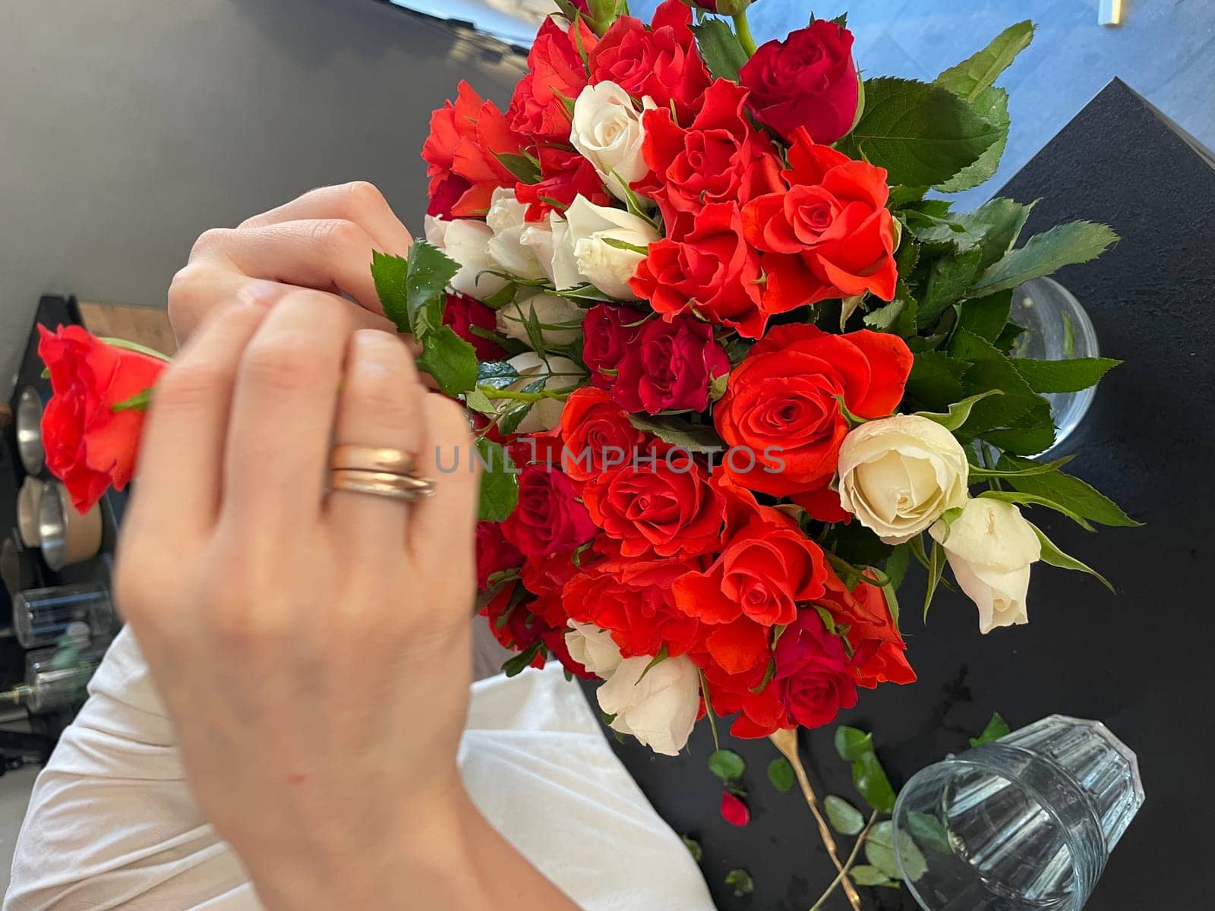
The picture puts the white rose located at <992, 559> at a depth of 228 millimeters.
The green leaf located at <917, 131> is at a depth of 243 millimeters.
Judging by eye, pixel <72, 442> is 199 millimeters from the camera.
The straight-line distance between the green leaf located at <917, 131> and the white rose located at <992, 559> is 110 millimeters.
